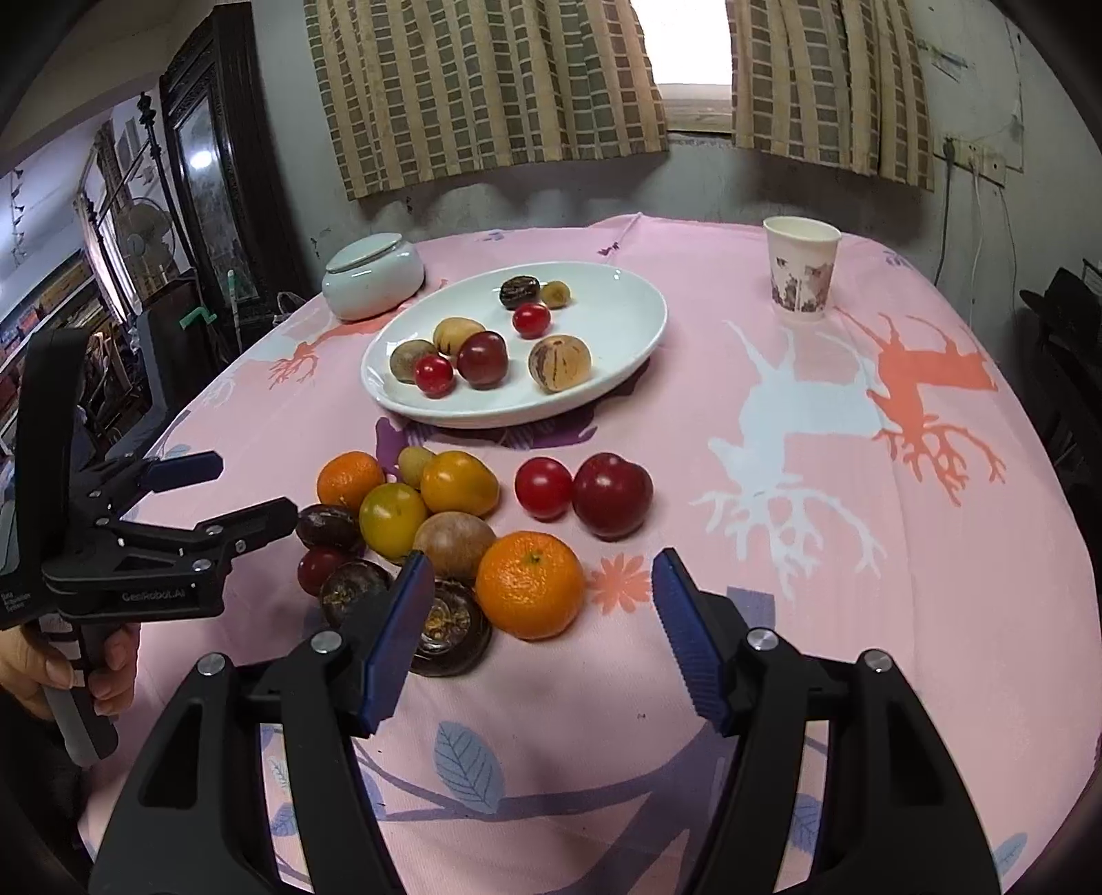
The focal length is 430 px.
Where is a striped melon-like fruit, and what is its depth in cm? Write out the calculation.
Location: (560, 362)
Edge pixels: (530, 374), (589, 349)
Span in pixels = sqrt((589 - 530)^2 + (374 - 349)^2) = 64 px
Physical span ≈ 4.2 cm
Distance = focal length * physical span / span in pixels = 430 * 4.2 / 64 = 28.2 cm
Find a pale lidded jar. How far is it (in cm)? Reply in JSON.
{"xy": [373, 275], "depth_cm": 45.2}
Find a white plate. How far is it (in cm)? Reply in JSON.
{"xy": [620, 297], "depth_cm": 36.6}
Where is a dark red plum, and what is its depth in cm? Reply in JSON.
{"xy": [483, 357], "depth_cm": 29.4}
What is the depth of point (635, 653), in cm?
16.5
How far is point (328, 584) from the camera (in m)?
0.187
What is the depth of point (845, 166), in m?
0.524
